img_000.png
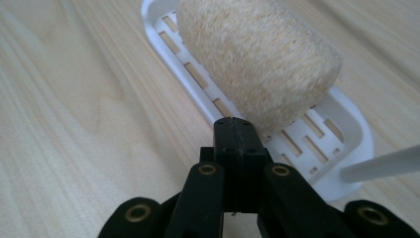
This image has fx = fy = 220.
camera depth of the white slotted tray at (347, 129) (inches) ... 4.7
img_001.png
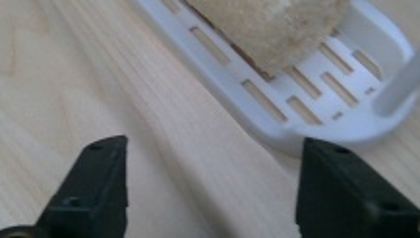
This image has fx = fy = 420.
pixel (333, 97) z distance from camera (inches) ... 6.4
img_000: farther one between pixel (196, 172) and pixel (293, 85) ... pixel (293, 85)
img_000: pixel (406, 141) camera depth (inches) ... 4.9
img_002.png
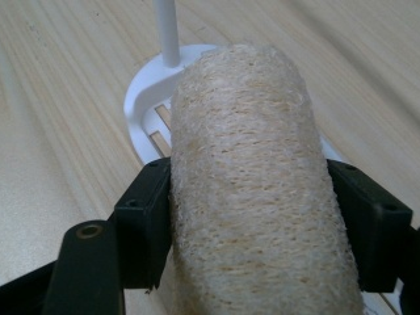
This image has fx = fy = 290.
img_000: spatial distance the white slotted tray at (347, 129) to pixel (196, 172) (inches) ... 3.8
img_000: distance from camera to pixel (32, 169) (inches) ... 4.5
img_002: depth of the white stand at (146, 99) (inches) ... 5.0
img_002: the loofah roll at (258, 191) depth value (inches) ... 2.3
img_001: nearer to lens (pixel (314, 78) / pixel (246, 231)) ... pixel (246, 231)
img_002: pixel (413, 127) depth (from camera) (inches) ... 5.5
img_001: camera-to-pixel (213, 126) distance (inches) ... 6.1
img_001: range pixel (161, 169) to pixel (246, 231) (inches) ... 1.4
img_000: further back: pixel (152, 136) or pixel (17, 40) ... pixel (17, 40)
